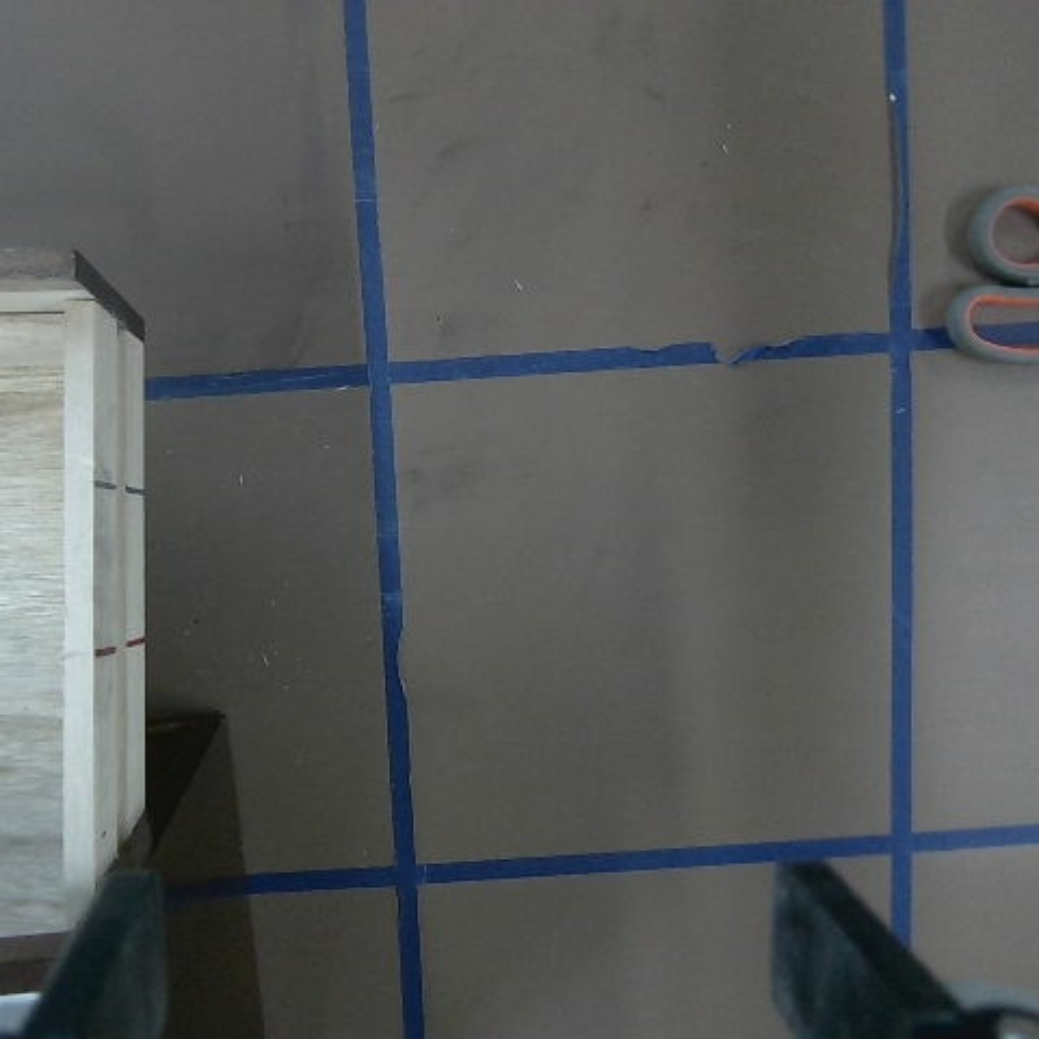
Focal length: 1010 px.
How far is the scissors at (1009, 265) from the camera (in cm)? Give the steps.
Physical size ≈ 7.6 cm
Edges: (1009, 189), (1009, 362)
Size in the image = 362 - 189 = 173 px
Distance from the camera = focal length * physical size / size in the image = 1010 * 7.6 / 173 = 44.4 cm
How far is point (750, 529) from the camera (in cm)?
46.4
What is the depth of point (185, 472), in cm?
46.1
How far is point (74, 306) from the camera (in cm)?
30.6
